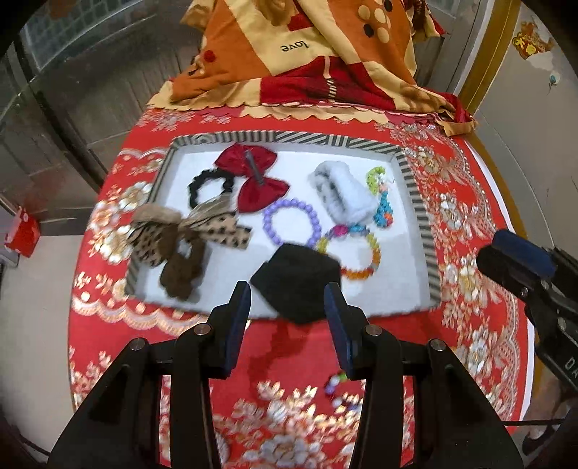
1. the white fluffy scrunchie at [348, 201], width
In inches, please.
Approx. 1.9 inches.
